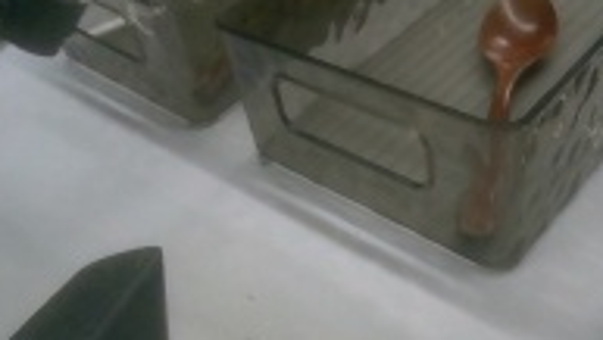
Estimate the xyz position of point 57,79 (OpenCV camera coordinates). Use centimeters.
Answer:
(-15.6, -5.7, 45.2)

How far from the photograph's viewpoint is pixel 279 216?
0.321m

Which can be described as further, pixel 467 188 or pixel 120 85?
pixel 120 85

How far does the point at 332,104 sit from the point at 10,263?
0.174m

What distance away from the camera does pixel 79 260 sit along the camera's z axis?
32.5cm

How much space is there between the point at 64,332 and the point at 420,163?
9.09 inches

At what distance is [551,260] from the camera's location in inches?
10.73

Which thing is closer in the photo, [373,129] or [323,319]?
[323,319]

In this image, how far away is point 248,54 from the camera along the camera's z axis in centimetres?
30.3

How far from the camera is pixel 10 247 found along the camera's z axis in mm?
341

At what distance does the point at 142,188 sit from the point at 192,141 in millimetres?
40

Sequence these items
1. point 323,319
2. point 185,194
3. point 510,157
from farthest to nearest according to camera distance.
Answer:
point 185,194 → point 323,319 → point 510,157

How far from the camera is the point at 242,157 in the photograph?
360 mm

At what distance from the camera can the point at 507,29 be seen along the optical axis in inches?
14.30

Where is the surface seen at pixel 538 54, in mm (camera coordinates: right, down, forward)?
(123, -59, 354)

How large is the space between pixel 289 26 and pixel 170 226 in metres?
0.114

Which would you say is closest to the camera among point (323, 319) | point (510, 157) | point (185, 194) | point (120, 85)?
point (510, 157)

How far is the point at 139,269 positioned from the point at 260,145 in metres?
0.261

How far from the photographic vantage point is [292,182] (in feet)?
1.106

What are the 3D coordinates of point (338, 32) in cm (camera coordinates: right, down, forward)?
(2.1, -7.2, 37.3)

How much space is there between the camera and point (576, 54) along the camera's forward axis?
14.58 inches

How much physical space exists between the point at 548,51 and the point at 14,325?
0.294 meters
